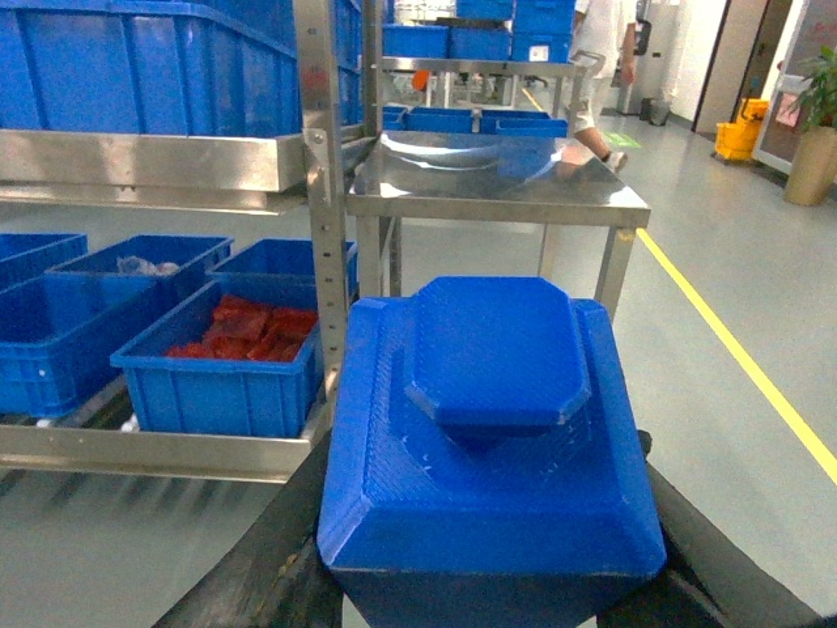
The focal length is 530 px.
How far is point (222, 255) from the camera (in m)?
1.731
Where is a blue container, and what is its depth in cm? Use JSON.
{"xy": [489, 503], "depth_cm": 6.3}
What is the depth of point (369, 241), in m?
0.993
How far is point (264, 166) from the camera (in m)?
0.717
